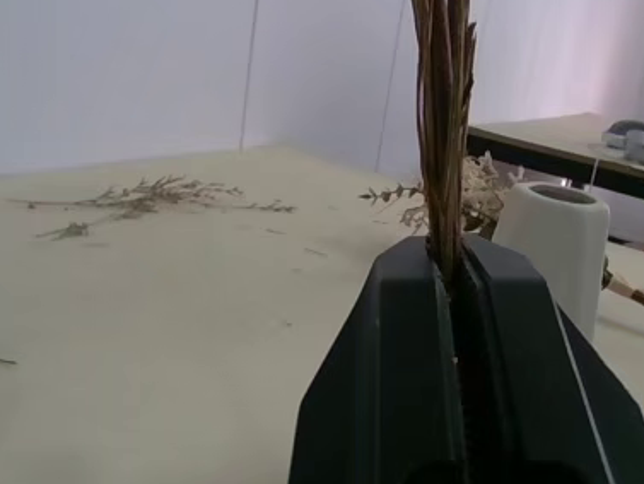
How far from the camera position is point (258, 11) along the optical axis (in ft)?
2.924

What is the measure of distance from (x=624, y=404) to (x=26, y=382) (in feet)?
1.192

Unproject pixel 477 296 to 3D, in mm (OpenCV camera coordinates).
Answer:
(17, 6, 75)

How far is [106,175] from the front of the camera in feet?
2.561

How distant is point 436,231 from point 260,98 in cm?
87.2

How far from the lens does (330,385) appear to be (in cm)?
6.9

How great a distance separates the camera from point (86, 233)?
59.5 centimetres

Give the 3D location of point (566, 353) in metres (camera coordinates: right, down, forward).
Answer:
(0.025, 0.011, 0.067)

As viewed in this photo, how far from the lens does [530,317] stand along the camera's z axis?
7.1 cm

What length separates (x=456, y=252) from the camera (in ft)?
0.293

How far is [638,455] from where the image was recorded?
6.0 centimetres

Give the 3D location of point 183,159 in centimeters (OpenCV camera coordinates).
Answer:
(-17.0, -10.2, 86.0)

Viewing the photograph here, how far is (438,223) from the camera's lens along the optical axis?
0.091m

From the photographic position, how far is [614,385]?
65 millimetres

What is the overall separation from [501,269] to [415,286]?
0.011m

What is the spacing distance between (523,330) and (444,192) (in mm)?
27
